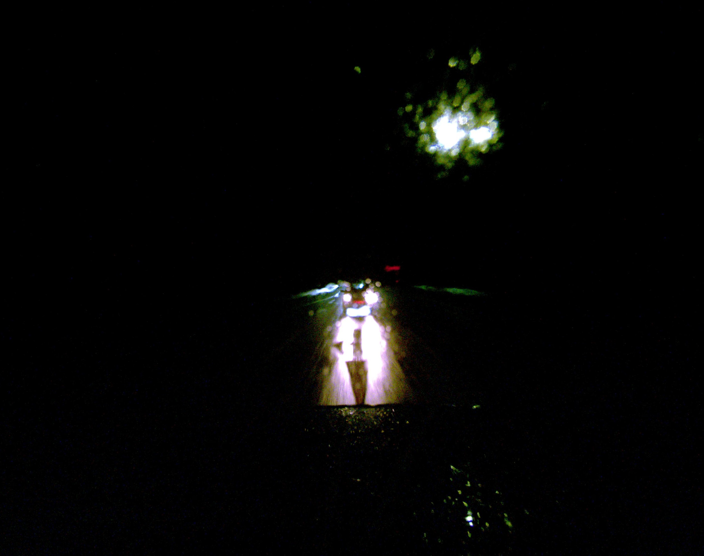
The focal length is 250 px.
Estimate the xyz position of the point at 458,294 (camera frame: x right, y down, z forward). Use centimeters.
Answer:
(660, 86, 1560)

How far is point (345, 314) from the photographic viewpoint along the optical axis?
1196 cm

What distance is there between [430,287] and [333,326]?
14.8m

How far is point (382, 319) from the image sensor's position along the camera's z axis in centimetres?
1025

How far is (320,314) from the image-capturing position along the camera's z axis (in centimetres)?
1216

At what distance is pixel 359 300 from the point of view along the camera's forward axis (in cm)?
1282

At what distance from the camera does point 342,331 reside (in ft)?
26.6

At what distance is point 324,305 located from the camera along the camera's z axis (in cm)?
1599

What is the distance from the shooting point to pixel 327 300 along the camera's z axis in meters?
19.9

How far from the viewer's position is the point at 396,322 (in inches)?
367

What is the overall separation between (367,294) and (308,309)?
358cm

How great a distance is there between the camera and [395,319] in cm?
993

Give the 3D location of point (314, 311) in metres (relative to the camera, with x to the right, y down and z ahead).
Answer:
(-2.05, 1.64, 13.15)

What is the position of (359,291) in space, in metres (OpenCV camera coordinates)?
(0.29, 0.55, 12.23)
